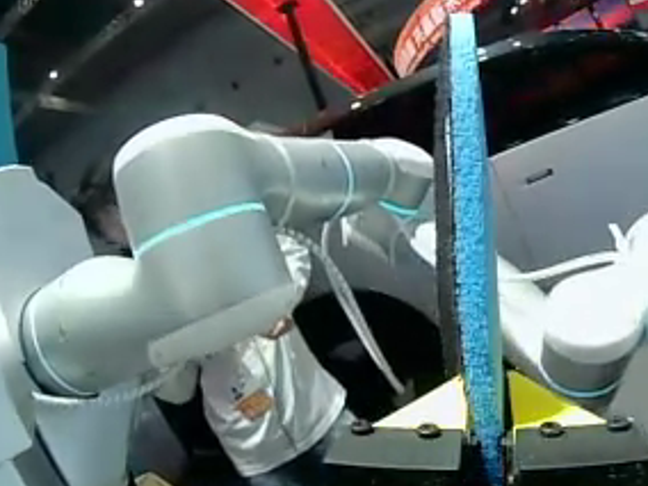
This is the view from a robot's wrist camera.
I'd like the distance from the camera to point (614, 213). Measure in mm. 2288 mm
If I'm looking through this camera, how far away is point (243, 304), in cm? 37.6 cm
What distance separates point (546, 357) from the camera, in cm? 41.5 cm
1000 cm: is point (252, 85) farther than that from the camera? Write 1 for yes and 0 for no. 0
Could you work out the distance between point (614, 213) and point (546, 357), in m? 2.333 m
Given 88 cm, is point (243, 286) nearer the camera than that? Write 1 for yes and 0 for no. 1
